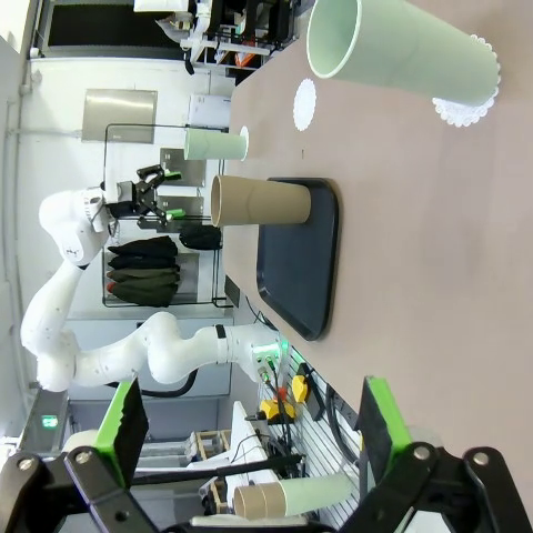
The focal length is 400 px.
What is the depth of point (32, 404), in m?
4.460
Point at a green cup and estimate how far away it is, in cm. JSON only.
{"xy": [402, 49], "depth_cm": 23.7}
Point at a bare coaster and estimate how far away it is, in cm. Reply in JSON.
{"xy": [303, 104], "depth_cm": 67.5}
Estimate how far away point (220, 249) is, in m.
4.510
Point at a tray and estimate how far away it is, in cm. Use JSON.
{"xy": [303, 254], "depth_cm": 69.4}
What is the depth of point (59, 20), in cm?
369.6
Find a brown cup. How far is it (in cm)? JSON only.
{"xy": [260, 201], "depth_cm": 62.9}
